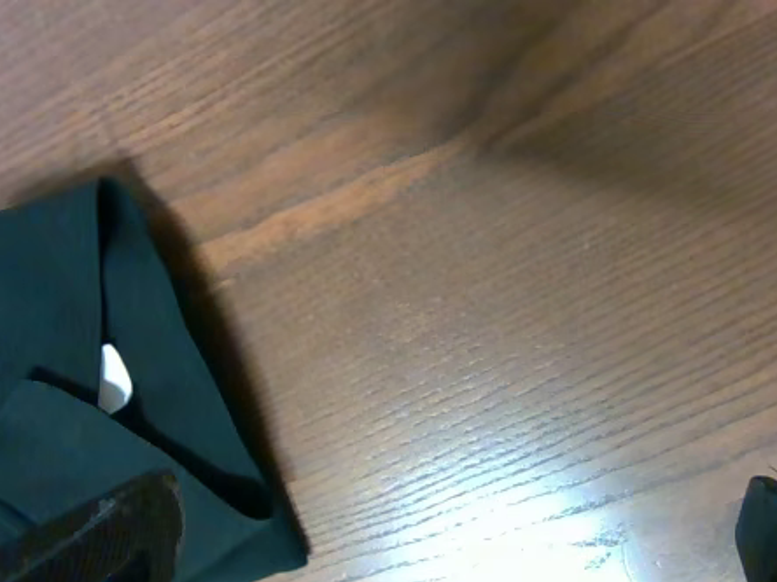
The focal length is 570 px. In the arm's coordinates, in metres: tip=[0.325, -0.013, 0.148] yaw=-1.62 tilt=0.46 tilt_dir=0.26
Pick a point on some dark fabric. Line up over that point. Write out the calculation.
Dark fabric: at (48, 287)
Going straight down, the gripper lands at: (517, 394)
Error right in the picture ≈ -0.225 m
Error up in the picture ≈ 0.048 m
Picture right, in the arm's axes = (cos(yaw), sin(yaw)) = (cos(-1.62), sin(-1.62)) = (-0.049, -0.999)
Picture up, in the arm's axes = (-sin(yaw), cos(yaw)) = (0.999, -0.049)
Move = error right × picture right + error up × picture up = -0.225 × (-0.049, -0.999) + 0.048 × (0.999, -0.049) = (0.059, 0.222) m
New position = tip + move = (0.325, -0.013) + (0.059, 0.222) = (0.384, 0.209) m
Length of the move = √(0.059² + 0.222²) = 0.230 m
Lined up already (within 0.02 m)? 0.230 ≥ 0.02, so no
